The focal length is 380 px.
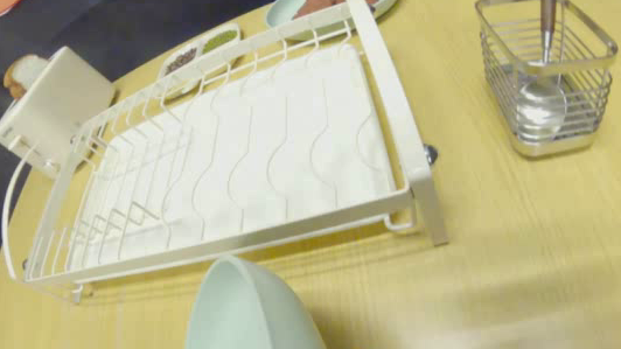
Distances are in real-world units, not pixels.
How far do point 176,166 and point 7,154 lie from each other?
92.8cm

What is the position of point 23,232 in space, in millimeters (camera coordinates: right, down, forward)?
(-533, 106, 537)

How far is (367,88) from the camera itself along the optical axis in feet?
1.148

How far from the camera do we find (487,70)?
284 millimetres

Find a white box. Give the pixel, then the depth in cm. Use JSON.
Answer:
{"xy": [54, 104], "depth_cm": 49.6}

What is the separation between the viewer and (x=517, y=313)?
178mm

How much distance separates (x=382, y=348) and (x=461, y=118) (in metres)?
0.210

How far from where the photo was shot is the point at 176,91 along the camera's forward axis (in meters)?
0.508

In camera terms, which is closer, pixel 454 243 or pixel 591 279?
pixel 591 279

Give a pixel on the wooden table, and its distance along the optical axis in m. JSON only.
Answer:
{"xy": [616, 270], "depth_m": 0.162}

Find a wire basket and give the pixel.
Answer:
(546, 77)

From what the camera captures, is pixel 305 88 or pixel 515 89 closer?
pixel 515 89

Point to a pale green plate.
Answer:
[255,340]

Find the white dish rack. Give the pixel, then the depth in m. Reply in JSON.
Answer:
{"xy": [243, 165], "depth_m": 0.352}

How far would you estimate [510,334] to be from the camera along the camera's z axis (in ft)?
0.564

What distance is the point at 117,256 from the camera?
0.353 meters

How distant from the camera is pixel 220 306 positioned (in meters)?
0.207

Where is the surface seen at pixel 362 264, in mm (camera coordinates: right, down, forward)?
(34, 68, 242)

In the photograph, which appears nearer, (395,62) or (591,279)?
(591,279)

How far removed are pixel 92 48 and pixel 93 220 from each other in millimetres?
577

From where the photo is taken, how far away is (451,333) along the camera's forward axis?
0.188 metres

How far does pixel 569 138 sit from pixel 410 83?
0.163 meters
